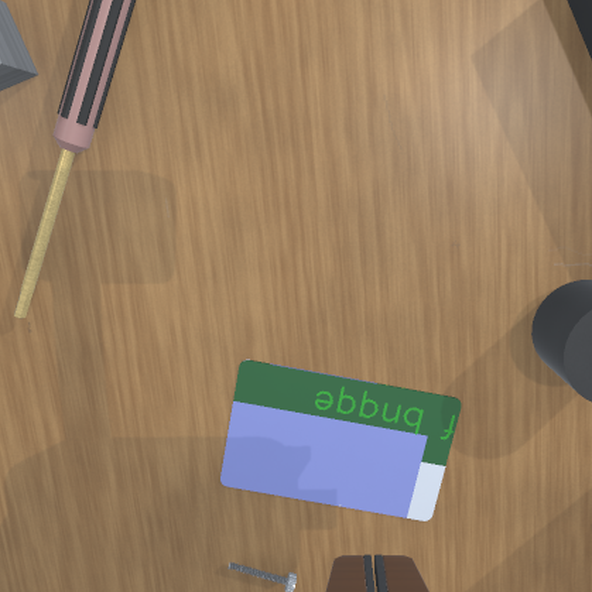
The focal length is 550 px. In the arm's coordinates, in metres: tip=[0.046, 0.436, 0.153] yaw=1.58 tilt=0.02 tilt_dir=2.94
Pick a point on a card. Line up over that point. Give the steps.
Card: pixel (338, 440)
Going straight down, the gripper lands at: (354, 417)
Error right in the picture ≈ -0.006 m
Error up in the picture ≈ -0.010 m
Picture right, in the arm's axes = (cos(yaw), sin(yaw)) = (cos(1.58), sin(1.58)) = (-0.009, 1.000)
Picture up, in the arm's axes = (-sin(yaw), cos(yaw)) = (-1.000, -0.009)
Move = error right · picture right + error up · picture up = -0.006 · (-0.009, 1.000) + (-0.010) · (-1.000, -0.009) = (0.010, -0.006) m
Goal = tip + move = (0.046, 0.436) + (0.010, -0.006) = (0.056, 0.430) m
Length of the move = √(0.010² + (-0.006)²) = 0.012 m
Lined up to begin with (within 0.02 m)? 0.012 < 0.02, so yes
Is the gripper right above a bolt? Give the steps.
Bolt: pixel (270, 577)
Going straight down, the gripper lands at: (354, 417)
Error right in the picture ≈ -0.035 m
Error up in the picture ≈ -0.068 m
Picture right, in the arm's axes = (cos(yaw), sin(yaw)) = (cos(1.58), sin(1.58)) = (-0.009, 1.000)
Picture up, in the arm's axes = (-sin(yaw), cos(yaw)) = (-1.000, -0.009)
Move = error right · picture right + error up · picture up = -0.035 · (-0.009, 1.000) + (-0.068) · (-1.000, -0.009) = (0.068, -0.034) m
Goal = tip + move = (0.046, 0.436) + (0.068, -0.034) = (0.114, 0.402) m
Length of the move = √(0.068² + (-0.034)²) = 0.076 m
Lined up (within 0.02 m)? 0.076 ≥ 0.02, so no
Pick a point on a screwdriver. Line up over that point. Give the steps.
Screwdriver: pixel (89, 81)
Going straight down, the gripper lands at: (354, 417)
Error right in the picture ≈ -0.084 m
Error up in the picture ≈ 0.123 m
Picture right, in the arm's axes = (cos(yaw), sin(yaw)) = (cos(1.58), sin(1.58)) = (-0.009, 1.000)
Picture up, in the arm's axes = (-sin(yaw), cos(yaw)) = (-1.000, -0.009)
Move = error right · picture right + error up · picture up = -0.084 · (-0.009, 1.000) + 0.123 · (-1.000, -0.009) = (-0.122, -0.085) m
Goal = tip + move = (0.046, 0.436) + (-0.122, -0.085) = (-0.076, 0.351) m
Length of the move = √((-0.122)² + (-0.085)²) = 0.149 m
Lined up to begin with (within 0.02 m)? 0.149 ≥ 0.02, so no
